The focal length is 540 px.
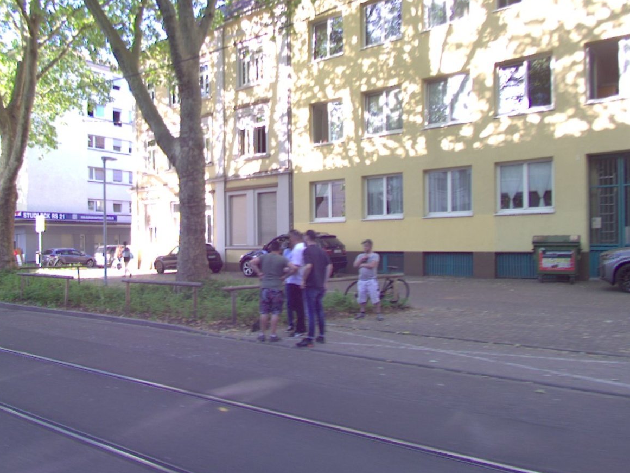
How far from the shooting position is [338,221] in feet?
78.2

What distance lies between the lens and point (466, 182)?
2092 centimetres

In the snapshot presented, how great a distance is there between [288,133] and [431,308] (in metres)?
14.4

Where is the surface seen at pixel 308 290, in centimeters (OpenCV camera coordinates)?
(-12, 82, 852)

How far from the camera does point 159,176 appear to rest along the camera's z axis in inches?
1199

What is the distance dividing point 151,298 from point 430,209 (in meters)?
12.5

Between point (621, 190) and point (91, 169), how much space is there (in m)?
38.2

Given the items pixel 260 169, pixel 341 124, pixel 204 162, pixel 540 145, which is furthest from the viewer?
pixel 260 169

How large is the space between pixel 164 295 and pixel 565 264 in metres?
12.1

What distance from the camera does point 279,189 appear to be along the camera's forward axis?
25307mm

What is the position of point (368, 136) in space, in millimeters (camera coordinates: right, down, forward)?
(2122, -4008, 23072)

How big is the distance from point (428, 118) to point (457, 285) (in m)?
7.03

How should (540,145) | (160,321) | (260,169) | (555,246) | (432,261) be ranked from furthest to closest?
(260,169)
(432,261)
(540,145)
(555,246)
(160,321)

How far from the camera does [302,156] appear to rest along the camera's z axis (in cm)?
2455

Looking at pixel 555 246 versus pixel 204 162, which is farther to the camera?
pixel 555 246

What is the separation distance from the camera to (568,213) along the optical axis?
1882cm

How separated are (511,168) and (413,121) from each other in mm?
3956

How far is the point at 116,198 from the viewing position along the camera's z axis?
154 ft

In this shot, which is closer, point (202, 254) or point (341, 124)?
point (202, 254)

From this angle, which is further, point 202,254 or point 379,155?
point 379,155

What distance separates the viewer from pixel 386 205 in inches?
891

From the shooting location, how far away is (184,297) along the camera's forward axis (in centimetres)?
1313

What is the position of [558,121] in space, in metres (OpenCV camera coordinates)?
(7.72, -3.61, 19.02)
